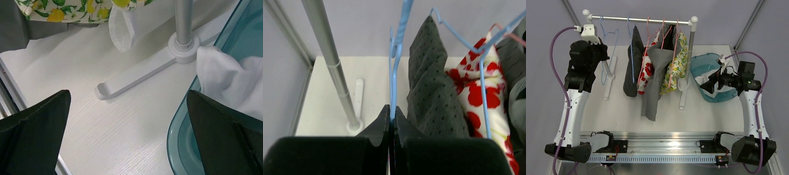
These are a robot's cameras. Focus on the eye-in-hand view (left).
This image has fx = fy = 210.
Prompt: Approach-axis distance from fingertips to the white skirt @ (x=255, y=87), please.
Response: 7.0 cm

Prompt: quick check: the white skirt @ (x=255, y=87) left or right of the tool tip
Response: right

